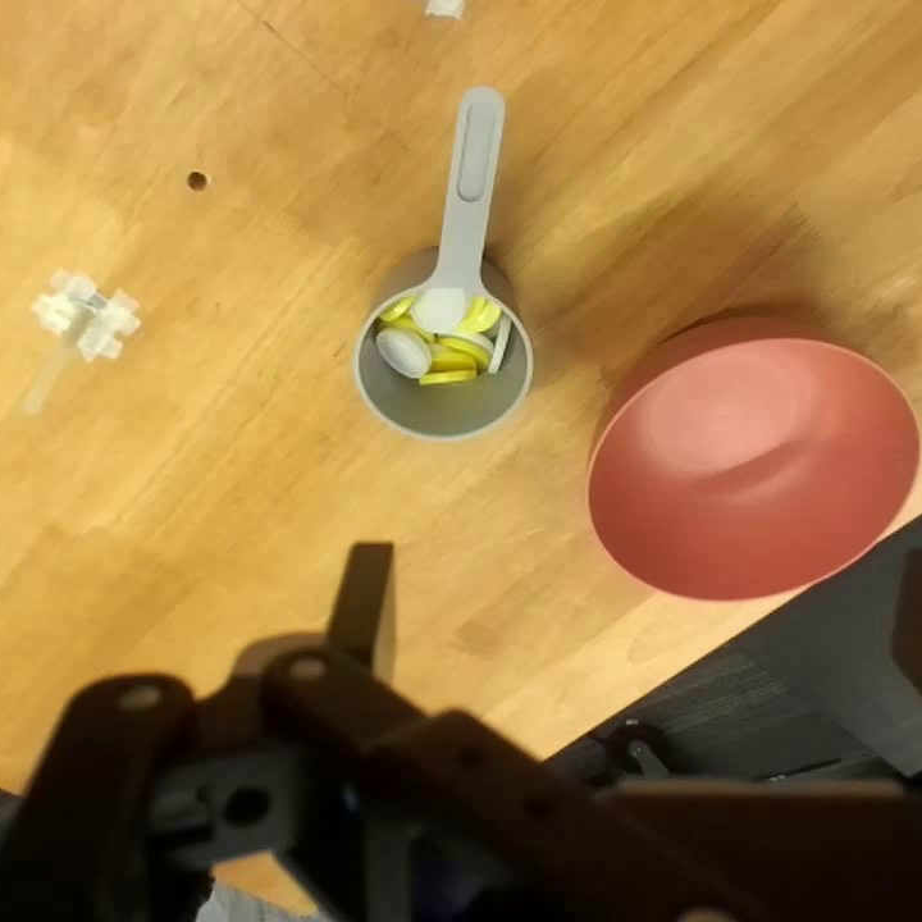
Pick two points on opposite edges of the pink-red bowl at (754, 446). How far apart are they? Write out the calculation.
Actual size ≈ 15.9 cm
Opposite edges: (693, 597), (809, 333)
Apparent size = √((809 − 693)² + (597 − 333)²) = 288 px
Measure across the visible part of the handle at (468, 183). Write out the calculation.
Actual size ≈ 8.4 cm
Opposite edges: (455, 285), (482, 86)
Apparent size = √((482 − 455)² + (285 − 86)²) = 201 px
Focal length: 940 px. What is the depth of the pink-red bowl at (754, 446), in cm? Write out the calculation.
Distance = focal length × actual size / apparent size = 940 × 15.9 / 288 = 51.9 cm
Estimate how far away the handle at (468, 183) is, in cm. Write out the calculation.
Distance = focal length × actual size / apparent size = 940 × 8.4 / 201 = 39.3 cm
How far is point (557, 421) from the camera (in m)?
0.537
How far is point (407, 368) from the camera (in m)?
0.482
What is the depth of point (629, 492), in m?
0.532
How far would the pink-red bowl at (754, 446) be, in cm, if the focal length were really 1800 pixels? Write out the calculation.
Distance = focal length × actual size / apparent size = 1800 × 15.9 / 288 = 99.4 cm
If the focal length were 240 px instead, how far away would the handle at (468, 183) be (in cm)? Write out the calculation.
Distance = focal length × actual size / apparent size = 240 × 8.4 / 201 = 10.0 cm
